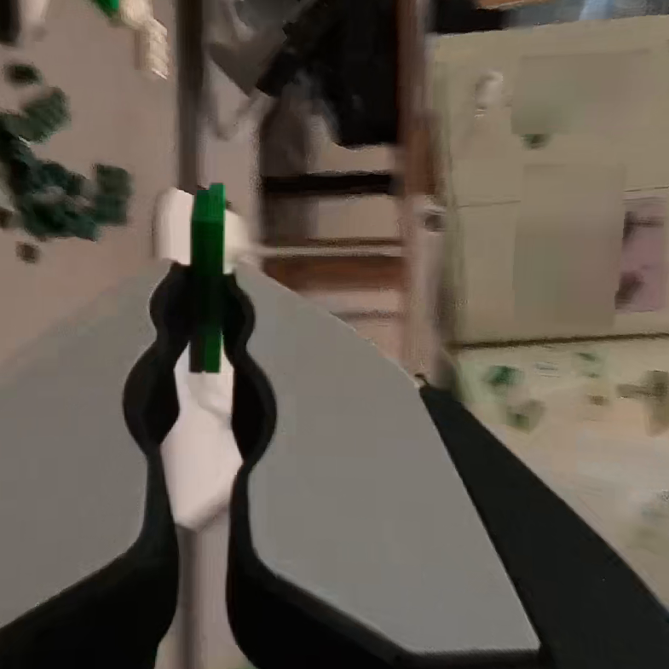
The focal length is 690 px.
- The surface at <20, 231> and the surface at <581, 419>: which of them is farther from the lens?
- The surface at <581, 419>
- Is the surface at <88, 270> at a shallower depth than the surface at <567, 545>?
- No
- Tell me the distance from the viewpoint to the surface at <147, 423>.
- About 9.1cm
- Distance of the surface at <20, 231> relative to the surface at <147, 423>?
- About 23.2cm
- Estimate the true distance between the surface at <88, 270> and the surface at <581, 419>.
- About 29.6cm
